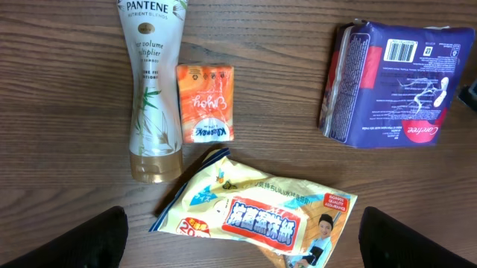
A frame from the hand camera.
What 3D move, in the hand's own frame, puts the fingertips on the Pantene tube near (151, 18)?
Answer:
left: 0.064 metres, up: 0.071 metres, forward: 0.125 metres
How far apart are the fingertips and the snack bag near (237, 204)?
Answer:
0.178 metres
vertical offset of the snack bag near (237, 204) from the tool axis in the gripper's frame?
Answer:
down: 0.115 metres
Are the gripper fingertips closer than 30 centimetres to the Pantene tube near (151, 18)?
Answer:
yep
